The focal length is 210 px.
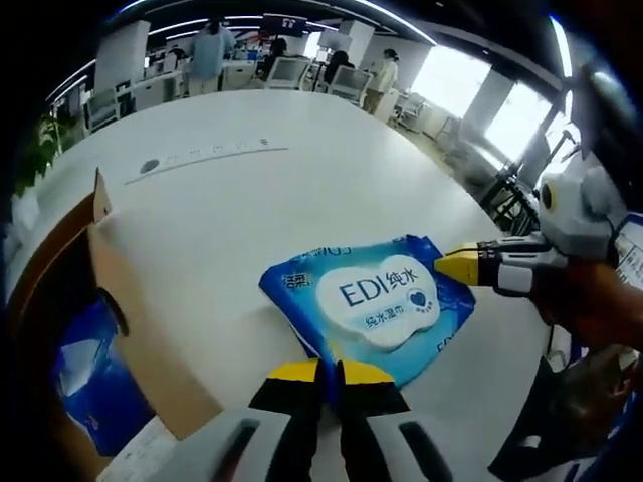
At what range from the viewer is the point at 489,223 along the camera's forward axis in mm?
410

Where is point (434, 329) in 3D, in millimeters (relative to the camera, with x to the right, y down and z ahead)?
(78, 52, 141)

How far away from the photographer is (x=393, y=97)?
2.532 m

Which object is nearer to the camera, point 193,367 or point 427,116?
point 193,367

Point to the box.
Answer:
(121,321)

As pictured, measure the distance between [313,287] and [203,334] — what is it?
0.098m

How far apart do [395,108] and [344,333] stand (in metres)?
4.130

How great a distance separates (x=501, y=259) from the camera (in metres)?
0.131

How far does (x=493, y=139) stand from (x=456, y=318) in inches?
158.23

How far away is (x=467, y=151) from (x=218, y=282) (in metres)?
2.104

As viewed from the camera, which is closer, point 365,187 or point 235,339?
point 235,339

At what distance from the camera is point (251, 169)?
26.7 centimetres

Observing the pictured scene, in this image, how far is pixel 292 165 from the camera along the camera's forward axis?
29.7 cm

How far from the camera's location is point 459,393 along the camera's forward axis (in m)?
0.159

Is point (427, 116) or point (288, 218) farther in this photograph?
point (427, 116)

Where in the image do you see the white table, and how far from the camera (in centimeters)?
(241, 201), 22.7 centimeters

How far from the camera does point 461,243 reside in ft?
1.001

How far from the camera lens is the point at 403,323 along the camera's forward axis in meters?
0.136

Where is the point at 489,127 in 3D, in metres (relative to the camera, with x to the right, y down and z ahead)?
(2.746, -2.339, 2.315)
